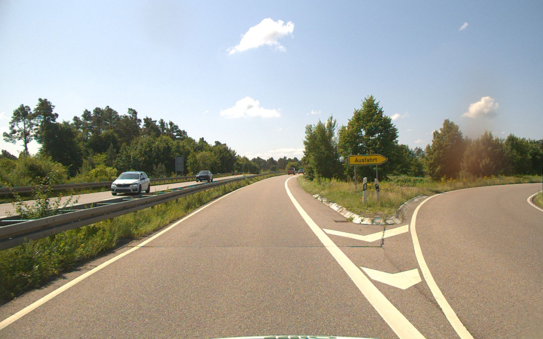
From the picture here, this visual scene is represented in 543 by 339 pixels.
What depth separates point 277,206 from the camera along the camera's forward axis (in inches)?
783

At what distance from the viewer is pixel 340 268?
740cm

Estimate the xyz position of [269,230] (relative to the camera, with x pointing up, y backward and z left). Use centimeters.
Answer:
(-161, -1205, 18)

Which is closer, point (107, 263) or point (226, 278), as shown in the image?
point (226, 278)

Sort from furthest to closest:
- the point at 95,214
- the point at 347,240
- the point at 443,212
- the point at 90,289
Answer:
the point at 443,212 → the point at 347,240 → the point at 95,214 → the point at 90,289

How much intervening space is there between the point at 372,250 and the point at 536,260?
288 centimetres

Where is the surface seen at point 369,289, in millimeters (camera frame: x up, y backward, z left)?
(-1562, -6089, -1243)

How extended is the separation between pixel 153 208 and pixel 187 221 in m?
1.45

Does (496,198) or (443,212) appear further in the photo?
(496,198)

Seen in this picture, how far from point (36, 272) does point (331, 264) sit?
4.41 metres

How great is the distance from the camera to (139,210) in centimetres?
1227

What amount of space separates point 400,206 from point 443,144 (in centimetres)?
5372

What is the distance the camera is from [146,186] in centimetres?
3151

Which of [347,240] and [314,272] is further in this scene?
[347,240]

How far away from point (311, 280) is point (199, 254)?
9.22 ft

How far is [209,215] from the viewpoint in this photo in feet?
53.6

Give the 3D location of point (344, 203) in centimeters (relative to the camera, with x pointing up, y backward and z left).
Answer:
(-136, -1760, -264)

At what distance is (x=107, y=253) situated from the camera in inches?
342

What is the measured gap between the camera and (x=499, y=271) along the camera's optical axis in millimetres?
7205

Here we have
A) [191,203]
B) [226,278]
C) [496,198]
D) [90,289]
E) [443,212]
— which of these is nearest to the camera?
[90,289]

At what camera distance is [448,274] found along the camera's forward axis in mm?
7025

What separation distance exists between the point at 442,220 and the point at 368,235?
444cm

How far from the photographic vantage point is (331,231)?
11.8 metres
